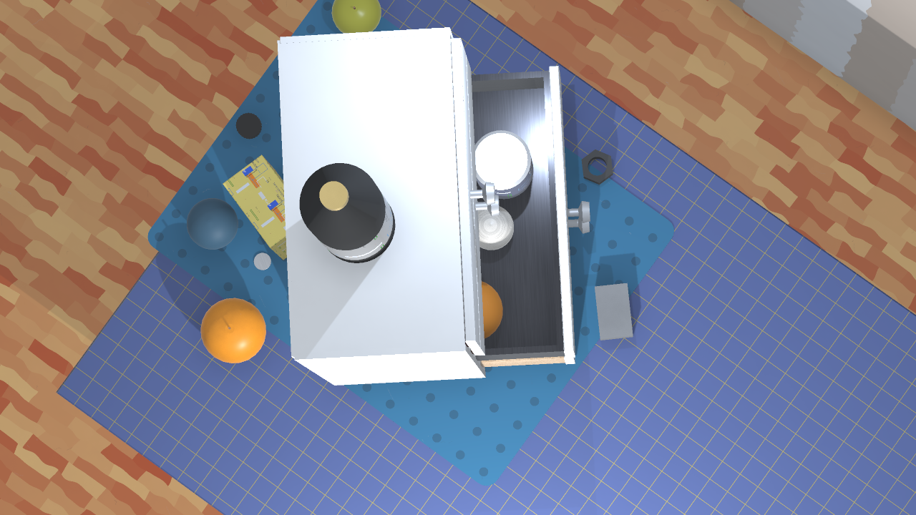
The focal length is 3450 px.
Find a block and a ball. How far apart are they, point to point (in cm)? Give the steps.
Block: at (613, 311), depth ≈ 444.5 cm
Ball: at (494, 229), depth ≈ 429.3 cm
Difference in the image plane ≈ 18.7 cm
Depth difference = 444.5 − 429.3 = 15.2 cm
Straight-line distance = √(difference in the image plane² + depth difference²) = √(18.7² + 15.2²) = 24.1 cm
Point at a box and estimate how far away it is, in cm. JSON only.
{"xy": [262, 202], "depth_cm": 434.2}
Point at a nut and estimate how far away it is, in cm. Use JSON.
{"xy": [592, 157], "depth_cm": 447.1}
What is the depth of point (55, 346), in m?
5.286
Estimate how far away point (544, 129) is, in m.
4.358
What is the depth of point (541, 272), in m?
4.341
